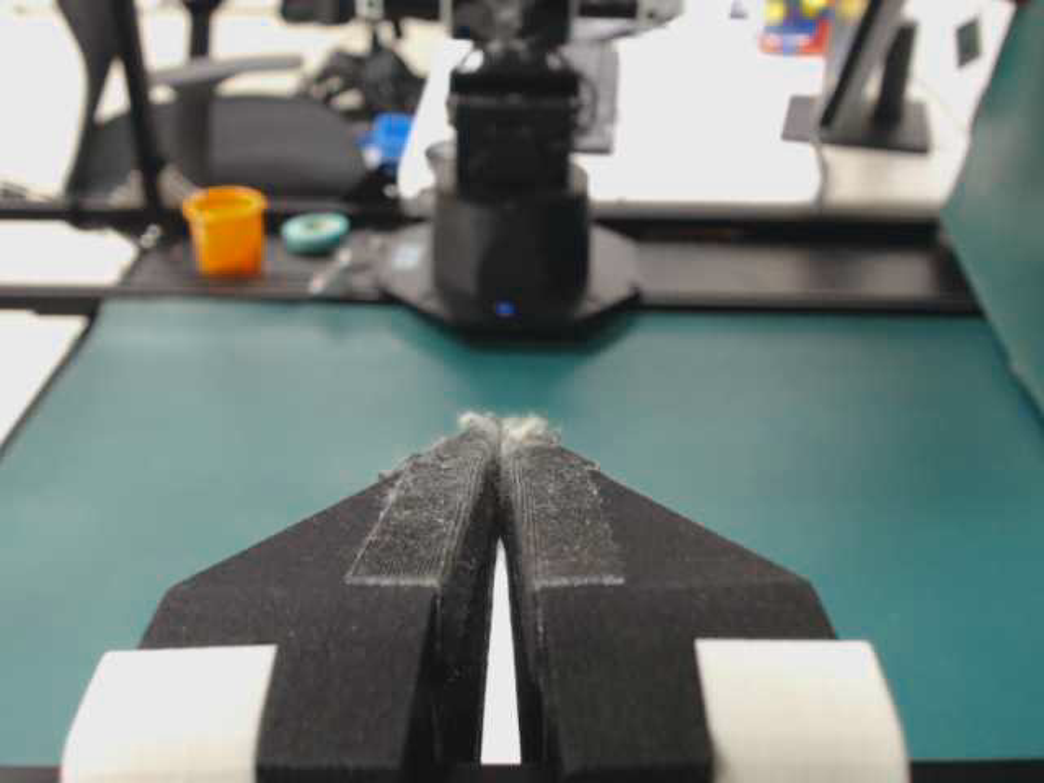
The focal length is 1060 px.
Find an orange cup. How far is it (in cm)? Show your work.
Pixel: (224, 227)
Edge pixels: (190, 232), (265, 232)
Span in the image = 265 - 190 = 75 px
Real span: about 5.8 cm
Distance from the camera = focal length * real span / span in the image = 1060 * 5.8 / 75 = 82.0 cm
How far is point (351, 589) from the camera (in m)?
0.087
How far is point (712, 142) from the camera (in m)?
1.093
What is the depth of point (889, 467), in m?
0.663
